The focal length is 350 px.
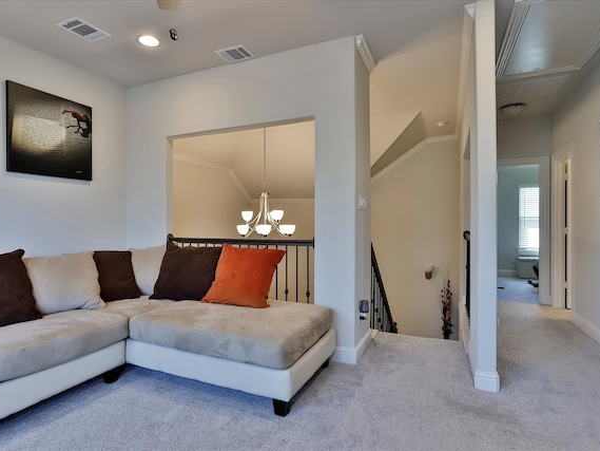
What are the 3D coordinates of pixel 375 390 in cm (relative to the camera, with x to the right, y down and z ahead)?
(50, 108, 229)

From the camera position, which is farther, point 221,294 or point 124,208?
point 124,208

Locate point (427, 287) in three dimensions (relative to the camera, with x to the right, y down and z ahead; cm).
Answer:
(209, 102, 577)

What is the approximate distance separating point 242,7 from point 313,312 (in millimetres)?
2195

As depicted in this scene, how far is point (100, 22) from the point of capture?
8.30 feet

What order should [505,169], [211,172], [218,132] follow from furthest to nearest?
[505,169], [211,172], [218,132]

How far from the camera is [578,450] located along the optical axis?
5.64 feet

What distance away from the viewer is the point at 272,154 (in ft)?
18.0

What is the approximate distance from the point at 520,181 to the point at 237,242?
7772 millimetres

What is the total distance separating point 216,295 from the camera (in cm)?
270

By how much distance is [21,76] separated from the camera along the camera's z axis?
282 cm

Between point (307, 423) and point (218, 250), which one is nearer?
point (307, 423)

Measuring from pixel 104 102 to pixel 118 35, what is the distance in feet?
3.47

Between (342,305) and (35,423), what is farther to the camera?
(342,305)

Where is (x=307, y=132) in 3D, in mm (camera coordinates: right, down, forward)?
(102, -1347, 5023)

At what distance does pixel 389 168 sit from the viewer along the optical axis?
6002mm

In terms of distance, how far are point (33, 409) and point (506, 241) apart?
30.4 ft

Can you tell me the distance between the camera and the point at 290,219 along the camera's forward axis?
660cm

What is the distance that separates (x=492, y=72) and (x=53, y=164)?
359 cm

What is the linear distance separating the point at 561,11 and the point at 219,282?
3114 millimetres

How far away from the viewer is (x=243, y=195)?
643 centimetres

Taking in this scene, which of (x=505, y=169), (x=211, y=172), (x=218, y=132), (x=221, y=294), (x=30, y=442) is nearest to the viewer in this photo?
(x=30, y=442)

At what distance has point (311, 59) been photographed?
115 inches
